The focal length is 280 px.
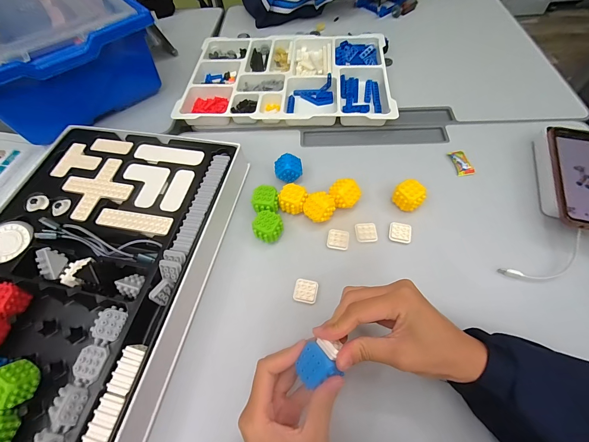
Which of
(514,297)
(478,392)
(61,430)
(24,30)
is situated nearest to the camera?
(478,392)

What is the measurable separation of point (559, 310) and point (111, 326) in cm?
50.1

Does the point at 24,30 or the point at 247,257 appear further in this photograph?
the point at 24,30

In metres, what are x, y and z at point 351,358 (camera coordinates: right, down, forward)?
(0.048, 0.116, 0.240)

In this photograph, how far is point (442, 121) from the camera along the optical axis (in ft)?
1.613

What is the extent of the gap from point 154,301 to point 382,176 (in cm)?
35.4

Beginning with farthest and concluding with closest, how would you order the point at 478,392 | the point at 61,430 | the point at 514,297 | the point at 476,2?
1. the point at 476,2
2. the point at 514,297
3. the point at 61,430
4. the point at 478,392

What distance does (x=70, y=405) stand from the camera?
267 millimetres

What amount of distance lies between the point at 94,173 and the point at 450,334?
0.482 m

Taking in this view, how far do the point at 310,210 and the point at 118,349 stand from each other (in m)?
0.262

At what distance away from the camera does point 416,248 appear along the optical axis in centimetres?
37.4

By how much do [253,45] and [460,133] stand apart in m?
0.455

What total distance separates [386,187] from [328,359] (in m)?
0.272

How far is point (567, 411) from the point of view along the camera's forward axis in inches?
8.66

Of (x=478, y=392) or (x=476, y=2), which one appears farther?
(x=476, y=2)

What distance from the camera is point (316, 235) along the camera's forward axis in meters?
0.393

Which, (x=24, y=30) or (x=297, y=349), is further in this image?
(x=24, y=30)

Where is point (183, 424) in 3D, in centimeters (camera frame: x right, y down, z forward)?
(-11.4, 20.8, 29.1)

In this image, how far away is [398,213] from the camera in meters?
0.400

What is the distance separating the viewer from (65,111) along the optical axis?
0.499 metres

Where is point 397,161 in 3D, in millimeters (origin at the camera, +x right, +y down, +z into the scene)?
(164, -95, 452)

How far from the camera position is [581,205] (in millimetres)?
343

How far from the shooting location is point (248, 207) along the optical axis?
413 millimetres
